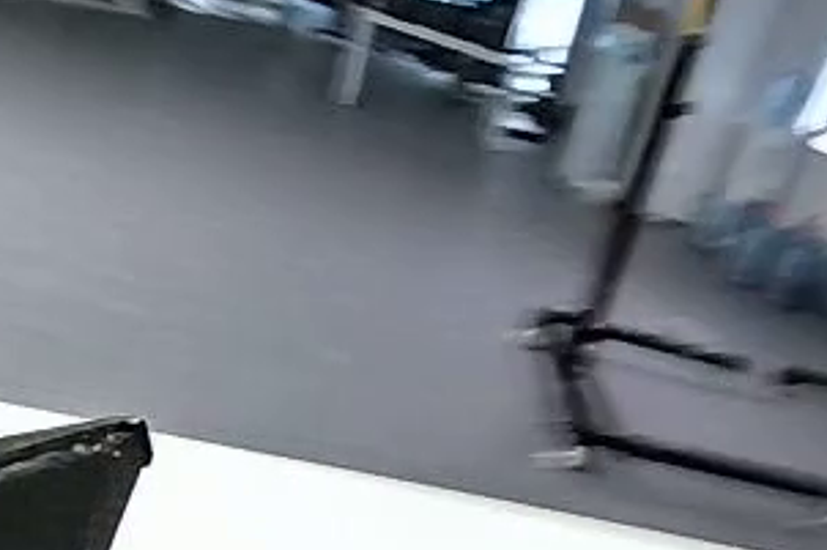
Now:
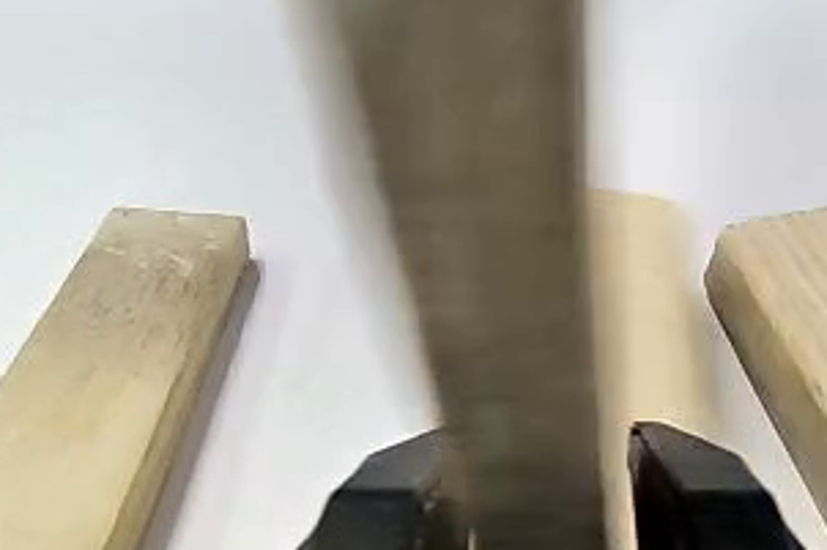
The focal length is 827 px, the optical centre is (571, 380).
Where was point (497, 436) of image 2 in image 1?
out of view
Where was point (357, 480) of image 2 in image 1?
out of view
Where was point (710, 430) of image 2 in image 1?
out of view
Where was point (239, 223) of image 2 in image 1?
out of view
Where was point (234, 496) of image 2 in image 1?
out of view
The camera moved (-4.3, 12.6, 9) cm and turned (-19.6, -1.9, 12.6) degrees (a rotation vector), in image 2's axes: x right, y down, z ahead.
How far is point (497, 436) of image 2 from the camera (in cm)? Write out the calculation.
In image 1: out of view, so can't triangulate
Depth ≈ 6.0 cm
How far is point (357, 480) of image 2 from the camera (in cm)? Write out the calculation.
In image 1: out of view, so can't triangulate
Depth ≈ 7.8 cm
